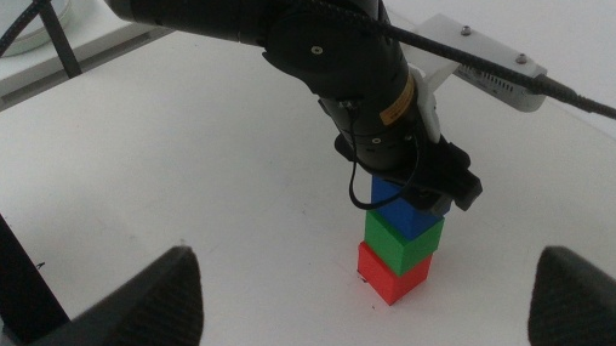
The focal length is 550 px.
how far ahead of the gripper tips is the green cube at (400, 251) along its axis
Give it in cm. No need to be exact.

30 cm

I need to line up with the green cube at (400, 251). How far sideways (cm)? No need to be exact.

right: 5 cm

